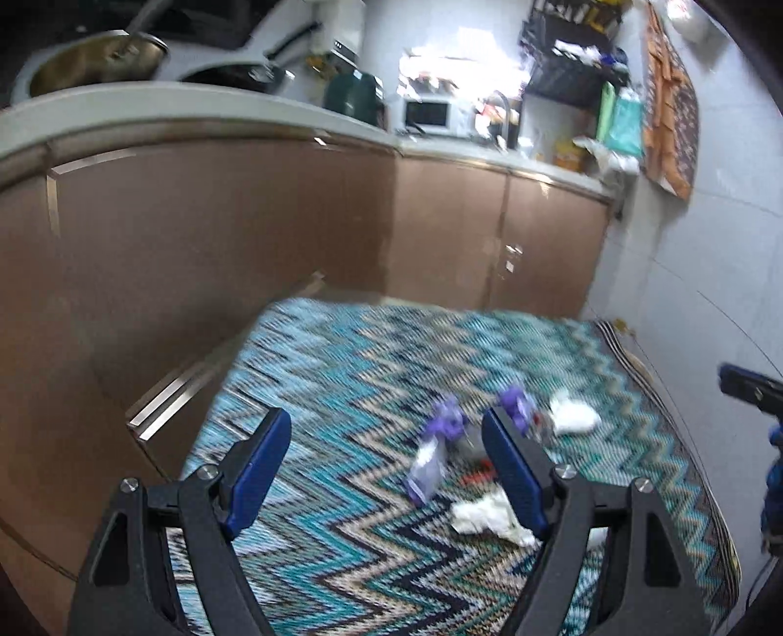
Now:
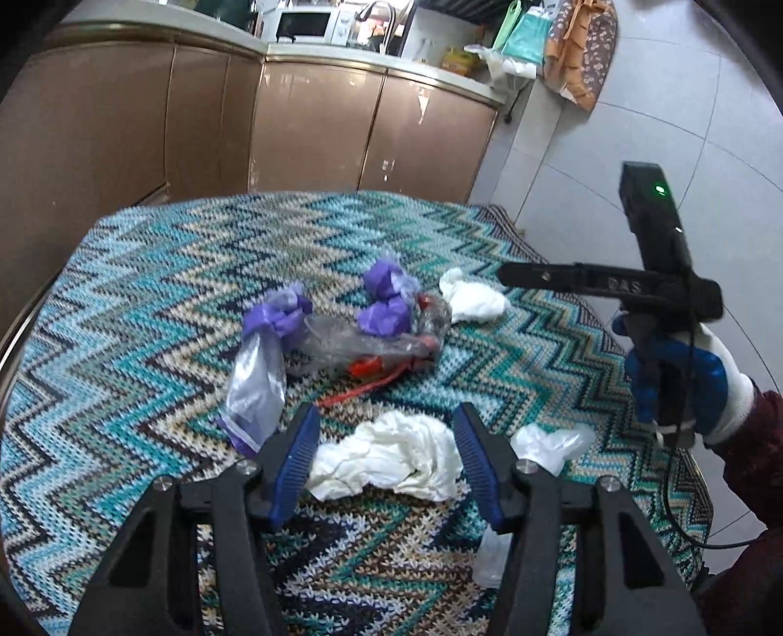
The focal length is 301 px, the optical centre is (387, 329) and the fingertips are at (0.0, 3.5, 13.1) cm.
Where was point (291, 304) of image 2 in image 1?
[457, 419]
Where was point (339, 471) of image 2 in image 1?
[473, 517]
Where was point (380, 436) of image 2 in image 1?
[497, 503]
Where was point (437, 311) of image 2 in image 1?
[545, 426]
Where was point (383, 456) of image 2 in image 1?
[497, 513]
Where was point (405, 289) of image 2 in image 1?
[526, 411]
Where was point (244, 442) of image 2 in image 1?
[419, 497]
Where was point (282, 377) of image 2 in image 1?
[444, 462]
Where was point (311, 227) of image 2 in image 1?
[460, 346]
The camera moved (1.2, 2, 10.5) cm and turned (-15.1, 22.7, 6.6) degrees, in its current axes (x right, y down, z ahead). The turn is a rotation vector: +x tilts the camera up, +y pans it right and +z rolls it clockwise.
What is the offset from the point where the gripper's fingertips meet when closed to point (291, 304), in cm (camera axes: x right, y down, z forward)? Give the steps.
In image 1: (457, 419)
Lens distortion: too large to triangulate
Estimated depth ≈ 14.7 cm
Right of the camera ≈ -4.9 cm
Down from the camera ≈ -1.3 cm
From the fingertips = (right, down, depth) − fingertips = (-4.9, -1.3, 14.7) − (0.0, 3.5, 13.1) = (-4.9, -4.8, 1.6) cm
Is that point where the fingertips would close? no
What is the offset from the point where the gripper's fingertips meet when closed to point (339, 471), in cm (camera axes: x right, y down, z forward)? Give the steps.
In image 1: (473, 517)
Lens distortion: too large to triangulate
Estimated depth ≈ 11.1 cm
Right of the camera ≈ -1.9 cm
Down from the camera ≈ 5.7 cm
From the fingertips = (right, down, depth) − fingertips = (-1.9, 5.7, 11.1) − (0.0, 3.5, 13.1) = (-1.9, 2.2, -2.0) cm
Is that point where the fingertips would close? maybe
